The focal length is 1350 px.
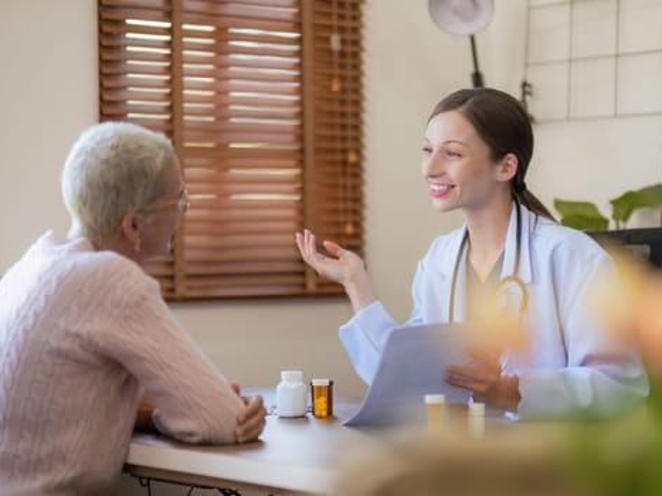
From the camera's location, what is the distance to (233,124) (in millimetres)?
4662

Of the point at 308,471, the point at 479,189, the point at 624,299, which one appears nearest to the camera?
the point at 624,299

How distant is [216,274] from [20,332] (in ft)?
7.73

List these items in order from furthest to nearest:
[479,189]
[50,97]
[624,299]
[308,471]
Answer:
[50,97] → [479,189] → [308,471] → [624,299]

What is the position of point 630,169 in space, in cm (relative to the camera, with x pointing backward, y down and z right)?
(-496, -29, 109)

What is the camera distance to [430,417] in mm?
2246

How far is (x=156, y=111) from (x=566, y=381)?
7.87 ft

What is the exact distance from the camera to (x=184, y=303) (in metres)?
4.51

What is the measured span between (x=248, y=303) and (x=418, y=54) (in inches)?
46.1

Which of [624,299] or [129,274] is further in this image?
[129,274]

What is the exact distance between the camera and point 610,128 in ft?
16.4

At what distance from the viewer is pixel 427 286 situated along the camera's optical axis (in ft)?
9.55

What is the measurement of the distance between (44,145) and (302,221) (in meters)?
1.05

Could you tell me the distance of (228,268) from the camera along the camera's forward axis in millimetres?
4611

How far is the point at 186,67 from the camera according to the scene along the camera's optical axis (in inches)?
179

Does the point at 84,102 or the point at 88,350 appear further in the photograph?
the point at 84,102

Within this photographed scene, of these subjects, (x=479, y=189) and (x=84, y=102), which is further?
(x=84, y=102)

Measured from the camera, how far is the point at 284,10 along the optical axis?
4.76m

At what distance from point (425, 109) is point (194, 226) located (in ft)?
3.44

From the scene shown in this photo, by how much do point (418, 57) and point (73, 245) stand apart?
2.90 m

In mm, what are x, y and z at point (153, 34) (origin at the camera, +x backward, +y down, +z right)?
(-4441, -702, -583)

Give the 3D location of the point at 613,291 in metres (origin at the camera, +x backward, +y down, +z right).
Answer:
(-0.40, 0.01, 0.08)

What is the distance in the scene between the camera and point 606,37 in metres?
5.02
